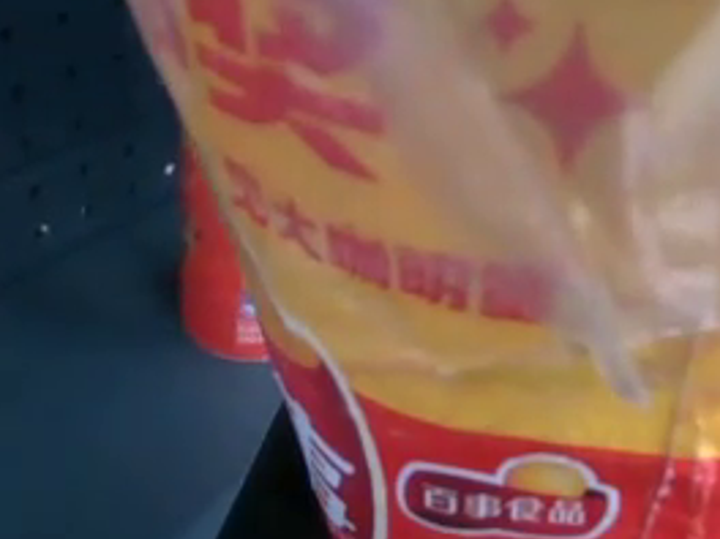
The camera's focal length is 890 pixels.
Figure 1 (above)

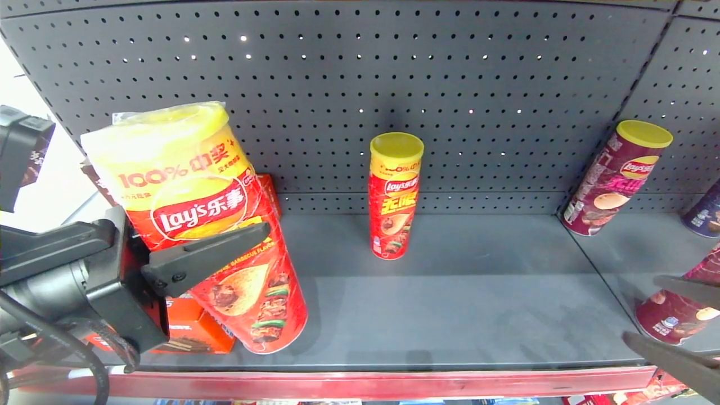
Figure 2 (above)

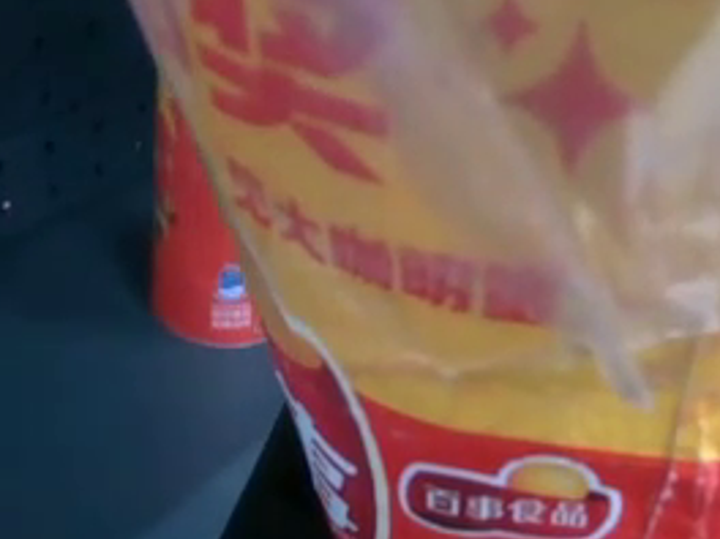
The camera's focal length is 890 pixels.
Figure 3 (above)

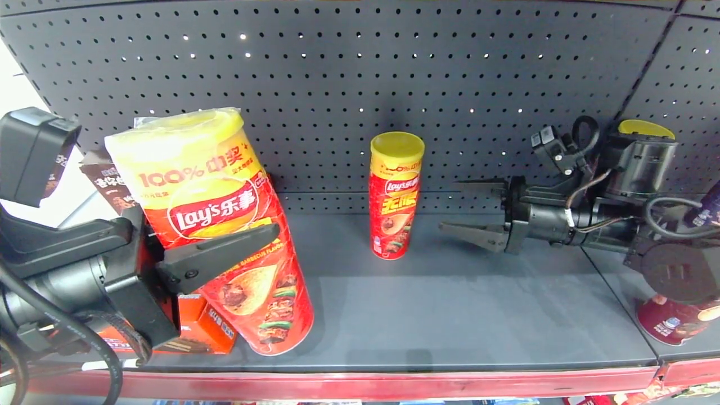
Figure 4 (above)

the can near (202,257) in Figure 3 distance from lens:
36.3 centimeters
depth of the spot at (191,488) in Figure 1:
35.3 centimeters
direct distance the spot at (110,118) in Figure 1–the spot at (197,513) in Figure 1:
18.1 centimeters
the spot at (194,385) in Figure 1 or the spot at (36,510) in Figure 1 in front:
the spot at (36,510) in Figure 1
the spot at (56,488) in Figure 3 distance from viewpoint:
33.2 centimeters
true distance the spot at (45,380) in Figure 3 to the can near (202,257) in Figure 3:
7.9 centimeters
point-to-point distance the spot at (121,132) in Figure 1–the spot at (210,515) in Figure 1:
18.2 centimeters
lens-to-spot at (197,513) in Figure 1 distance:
34.5 centimeters
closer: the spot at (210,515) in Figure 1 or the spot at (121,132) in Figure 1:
the spot at (210,515) in Figure 1
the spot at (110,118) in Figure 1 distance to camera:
41.4 centimeters
